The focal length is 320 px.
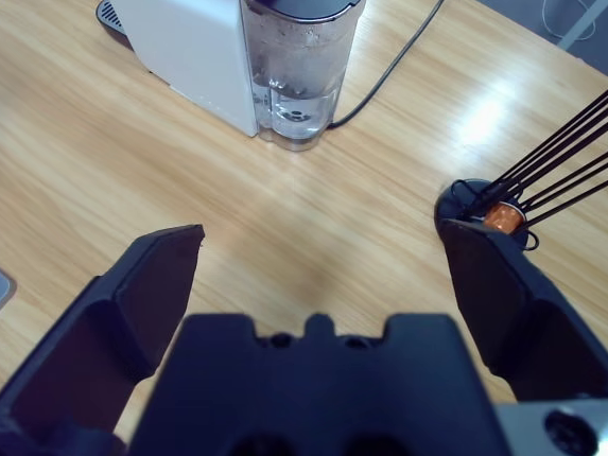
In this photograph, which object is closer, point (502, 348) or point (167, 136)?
point (502, 348)

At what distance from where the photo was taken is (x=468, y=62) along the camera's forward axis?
454mm

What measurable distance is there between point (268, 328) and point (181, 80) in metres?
0.29

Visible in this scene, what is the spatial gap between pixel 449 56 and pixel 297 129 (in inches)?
11.00

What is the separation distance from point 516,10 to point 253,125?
2.04 metres

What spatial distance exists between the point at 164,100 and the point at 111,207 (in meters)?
0.15

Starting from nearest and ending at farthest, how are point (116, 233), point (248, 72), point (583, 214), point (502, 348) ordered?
point (502, 348), point (248, 72), point (116, 233), point (583, 214)

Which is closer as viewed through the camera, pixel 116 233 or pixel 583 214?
pixel 116 233

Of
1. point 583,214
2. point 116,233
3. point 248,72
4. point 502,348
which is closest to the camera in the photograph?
point 502,348

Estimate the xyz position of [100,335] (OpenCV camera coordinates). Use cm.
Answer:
(-4.7, 2.5, 7.4)

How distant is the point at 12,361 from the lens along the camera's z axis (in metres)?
0.29

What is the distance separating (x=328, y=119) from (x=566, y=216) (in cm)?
31.8

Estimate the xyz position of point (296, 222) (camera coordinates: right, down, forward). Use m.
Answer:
(-0.008, -0.006, 0.354)

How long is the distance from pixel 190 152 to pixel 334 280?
222mm

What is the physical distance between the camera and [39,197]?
347 millimetres

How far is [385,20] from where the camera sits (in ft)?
1.55

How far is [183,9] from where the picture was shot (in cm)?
27.3

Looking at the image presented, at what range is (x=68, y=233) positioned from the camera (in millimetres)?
335

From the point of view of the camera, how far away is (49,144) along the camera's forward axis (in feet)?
1.21

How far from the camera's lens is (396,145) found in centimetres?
39.8

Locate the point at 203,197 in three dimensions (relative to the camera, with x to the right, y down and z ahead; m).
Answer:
(-0.111, -0.033, 0.358)

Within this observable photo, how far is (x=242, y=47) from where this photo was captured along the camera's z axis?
272 millimetres

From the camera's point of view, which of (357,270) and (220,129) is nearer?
(357,270)
